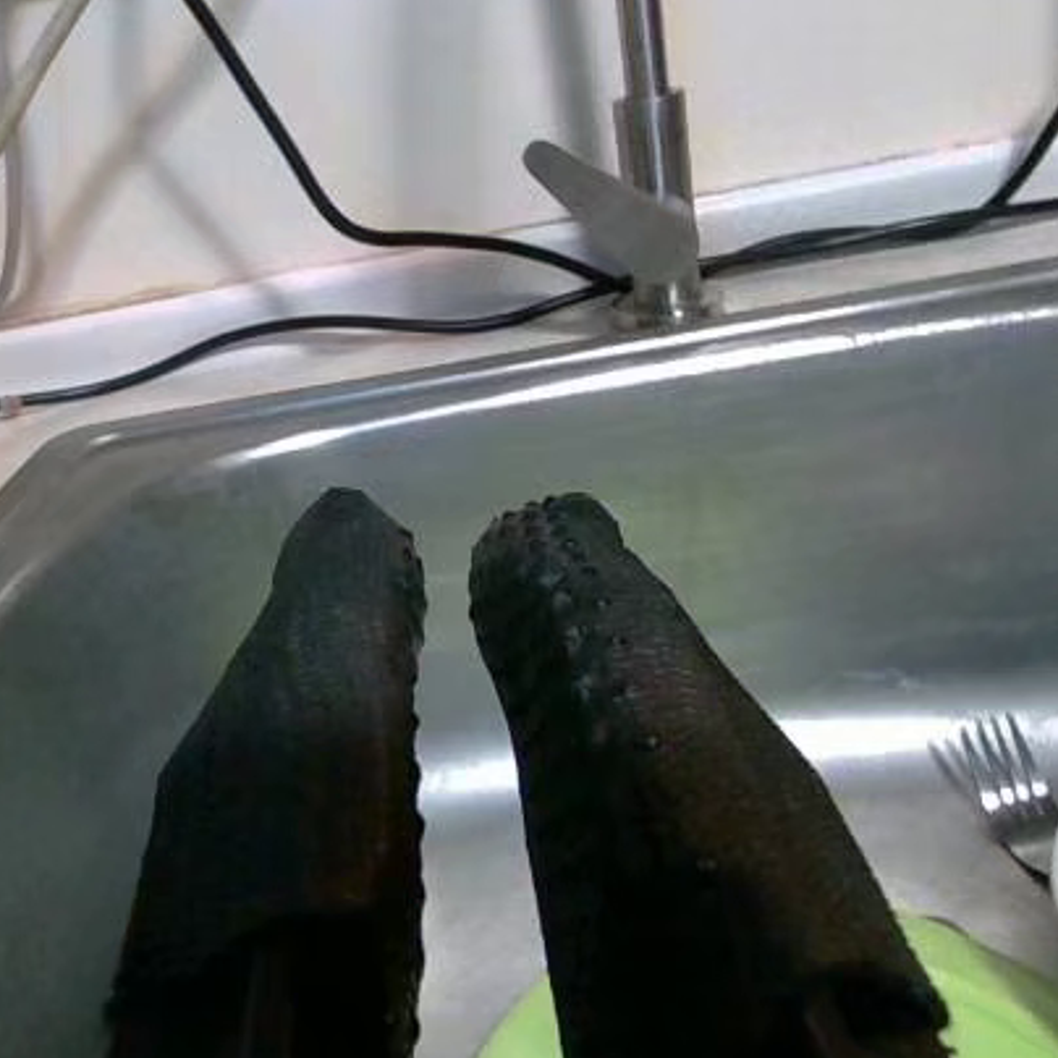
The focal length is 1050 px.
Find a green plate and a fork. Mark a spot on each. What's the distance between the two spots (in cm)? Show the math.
Green plate: pixel (1025, 1033), depth ~ 29.4 cm
Fork: pixel (985, 760), depth ~ 38.6 cm
Offset in the image plane ~ 6.5 cm
Depth offset = 38.6 - 29.4 = 9.2 cm
Straight-line distance = sqrt(offset in the image plane**2 + depth offset**2) = sqrt(6.5**2 + 9.2**2) = 11.3 cm
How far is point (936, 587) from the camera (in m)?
0.395
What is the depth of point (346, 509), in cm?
9.5
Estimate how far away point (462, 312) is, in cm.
46.6
